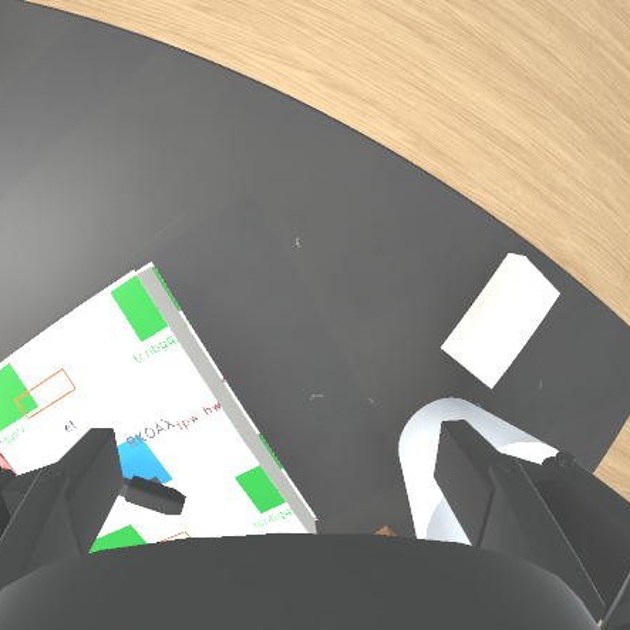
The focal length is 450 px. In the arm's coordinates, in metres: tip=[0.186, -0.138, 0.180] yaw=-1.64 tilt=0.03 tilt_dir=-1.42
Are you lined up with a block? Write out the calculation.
Block: pixel (501, 319)
Spot straight below the gripper: (268, 335)
Error right in the picture ≈ 0.119 m
Error up in the picture ≈ 0.010 m
Picture right, in the arm's axes = (cos(yaw), sin(yaw)) = (cos(-1.64), sin(-1.64)) = (-0.069, -0.998)
Picture up, in the arm's axes = (-sin(yaw), cos(yaw)) = (0.998, -0.069)
Move = error right × picture right + error up × picture up = 0.119 × (-0.069, -0.998) + 0.010 × (0.998, -0.069) = (0.002, -0.119) m
Target = tip + move = (0.186, -0.138) + (0.002, -0.119) = (0.188, -0.257) m
Distance to move = √(0.002² + (-0.119)²) = 0.119 m
Lined up (within 0.02 m)? 0.119 ≥ 0.02, so no
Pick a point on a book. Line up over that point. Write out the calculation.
Book: pixel (150, 414)
Spot straight below the gripper: (268, 335)
Error right in the picture ≈ -0.057 m
Error up in the picture ≈ -0.027 m
Picture right, in the arm's axes = (cos(yaw), sin(yaw)) = (cos(-1.64), sin(-1.64)) = (-0.069, -0.998)
Picture up, in the arm's axes = (-sin(yaw), cos(yaw)) = (0.998, -0.069)
Move = error right × picture right + error up × picture up = -0.057 × (-0.069, -0.998) + (-0.027) × (0.998, -0.069) = (-0.023, 0.059) m
Target = tip + move = (0.186, -0.138) + (-0.023, 0.059) = (0.163, -0.079) m
Distance to move = √((-0.023)² + 0.059²) = 0.063 m
Already lined up (within 0.02 m)? 0.063 ≥ 0.02, so no
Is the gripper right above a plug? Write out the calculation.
Plug: pixel (152, 495)
Spot straight below the gripper: (268, 335)
Error right in the picture ≈ -0.059 m
Error up in the picture ≈ -0.064 m
Picture right, in the arm's axes = (cos(yaw), sin(yaw)) = (cos(-1.64), sin(-1.64)) = (-0.069, -0.998)
Picture up, in the arm's axes = (-sin(yaw), cos(yaw)) = (0.998, -0.069)
Move = error right × picture right + error up × picture up = -0.059 × (-0.069, -0.998) + (-0.064) × (0.998, -0.069) = (-0.060, 0.063) m
Target = tip + move = (0.186, -0.138) + (-0.060, 0.063) = (0.126, -0.075) m
Distance to move = √((-0.060)² + 0.063²) = 0.087 m
Lined up (within 0.02 m)? 0.087 ≥ 0.02, so no
